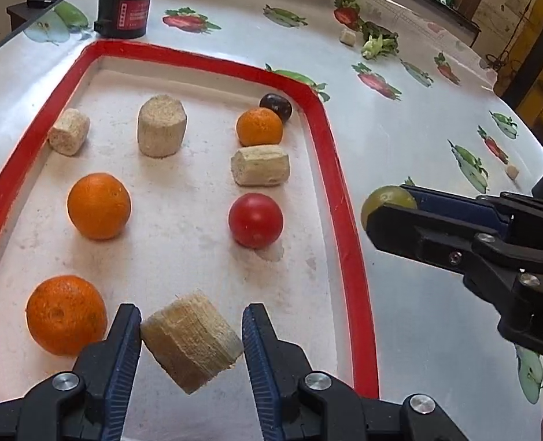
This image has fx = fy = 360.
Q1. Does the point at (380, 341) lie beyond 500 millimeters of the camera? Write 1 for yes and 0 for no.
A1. 0

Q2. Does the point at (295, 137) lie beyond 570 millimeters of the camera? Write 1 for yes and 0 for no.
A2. 0

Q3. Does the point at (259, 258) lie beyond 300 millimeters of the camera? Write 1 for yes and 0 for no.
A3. 0

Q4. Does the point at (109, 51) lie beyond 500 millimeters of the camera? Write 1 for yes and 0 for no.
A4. 0

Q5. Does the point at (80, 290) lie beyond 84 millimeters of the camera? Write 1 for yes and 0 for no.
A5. 1

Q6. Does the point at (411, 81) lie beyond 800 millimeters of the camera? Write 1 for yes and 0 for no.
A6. 0

